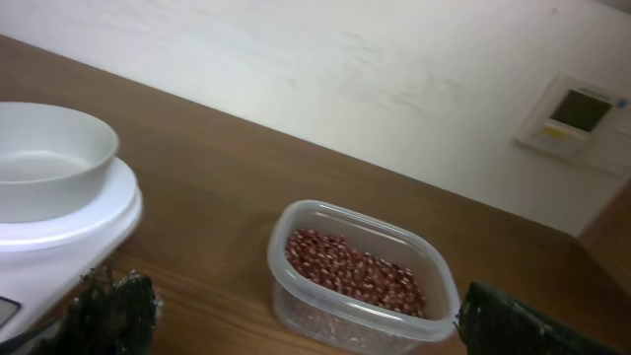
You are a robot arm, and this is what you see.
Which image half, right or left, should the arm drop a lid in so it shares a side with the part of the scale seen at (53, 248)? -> Left
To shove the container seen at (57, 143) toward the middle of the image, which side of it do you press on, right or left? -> Left
